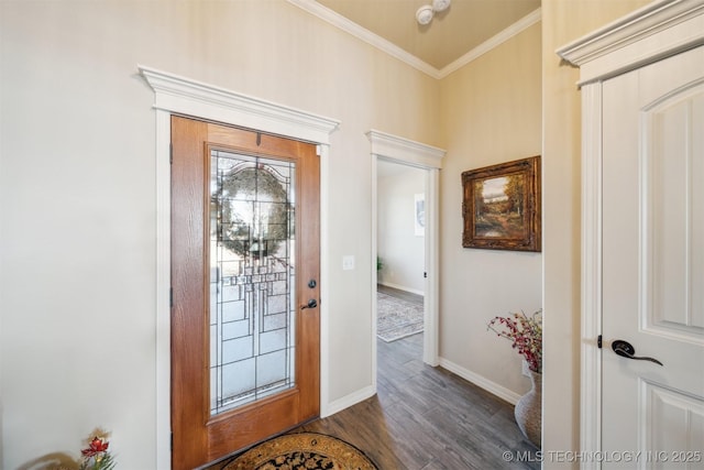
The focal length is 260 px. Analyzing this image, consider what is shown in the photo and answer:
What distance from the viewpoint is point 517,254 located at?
2232 millimetres

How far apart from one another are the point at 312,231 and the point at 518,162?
5.96 ft

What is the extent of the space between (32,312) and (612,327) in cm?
267

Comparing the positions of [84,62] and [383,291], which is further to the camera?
[383,291]

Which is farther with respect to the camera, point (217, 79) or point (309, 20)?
point (309, 20)

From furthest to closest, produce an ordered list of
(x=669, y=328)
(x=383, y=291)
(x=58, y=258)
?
1. (x=383, y=291)
2. (x=58, y=258)
3. (x=669, y=328)

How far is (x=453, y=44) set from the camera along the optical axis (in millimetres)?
2445

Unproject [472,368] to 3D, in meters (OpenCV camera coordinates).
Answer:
(1.19, 1.32, 2.56)

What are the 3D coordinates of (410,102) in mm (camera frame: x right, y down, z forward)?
(598, -1340, 2629)

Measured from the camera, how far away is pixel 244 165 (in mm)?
1743

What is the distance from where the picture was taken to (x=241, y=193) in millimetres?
1730

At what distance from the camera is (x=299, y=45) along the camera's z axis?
197 centimetres

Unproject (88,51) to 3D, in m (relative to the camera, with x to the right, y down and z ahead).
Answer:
(-1.34, -0.94, 1.32)

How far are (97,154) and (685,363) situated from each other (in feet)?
9.12

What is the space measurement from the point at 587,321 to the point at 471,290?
1.37 meters

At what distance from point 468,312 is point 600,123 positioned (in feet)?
6.31

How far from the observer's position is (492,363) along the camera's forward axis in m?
2.39

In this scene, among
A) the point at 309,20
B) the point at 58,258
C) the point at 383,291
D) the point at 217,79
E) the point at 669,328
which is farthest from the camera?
the point at 383,291

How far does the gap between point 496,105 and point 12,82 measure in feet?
10.3

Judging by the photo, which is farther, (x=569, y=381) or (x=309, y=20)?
(x=309, y=20)

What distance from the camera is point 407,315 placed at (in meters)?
4.57

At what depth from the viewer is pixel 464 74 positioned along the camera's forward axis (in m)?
2.63

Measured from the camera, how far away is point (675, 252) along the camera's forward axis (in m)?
1.03
